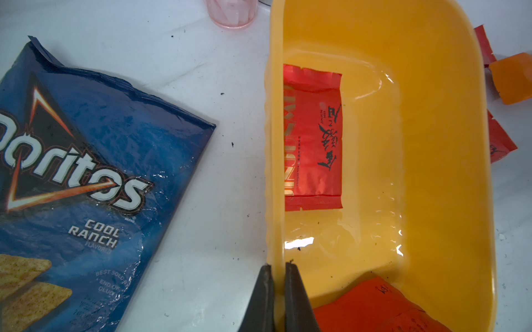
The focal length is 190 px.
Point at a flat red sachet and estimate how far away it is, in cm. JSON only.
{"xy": [314, 137], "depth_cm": 15.0}
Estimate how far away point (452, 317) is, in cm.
14.6
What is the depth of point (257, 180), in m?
0.179
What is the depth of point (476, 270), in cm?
14.0
